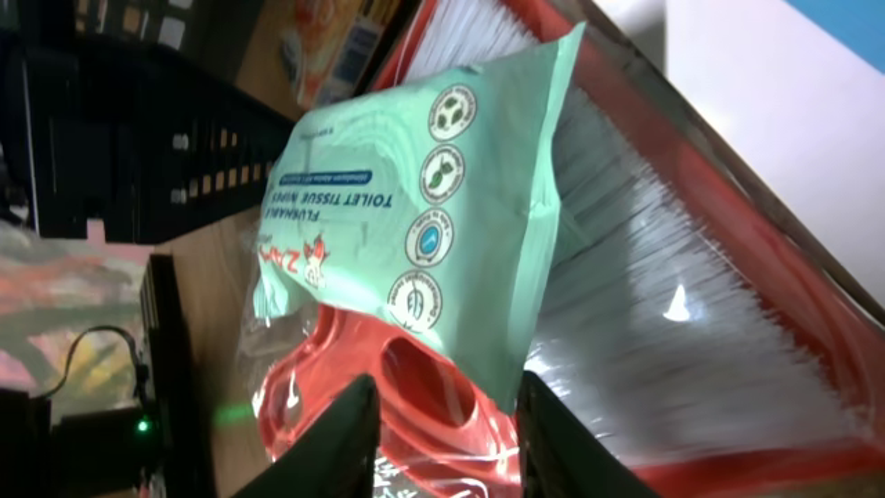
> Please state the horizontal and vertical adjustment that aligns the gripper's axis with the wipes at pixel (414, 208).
7mm left / 30mm up.
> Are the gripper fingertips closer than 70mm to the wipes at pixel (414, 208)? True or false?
True.
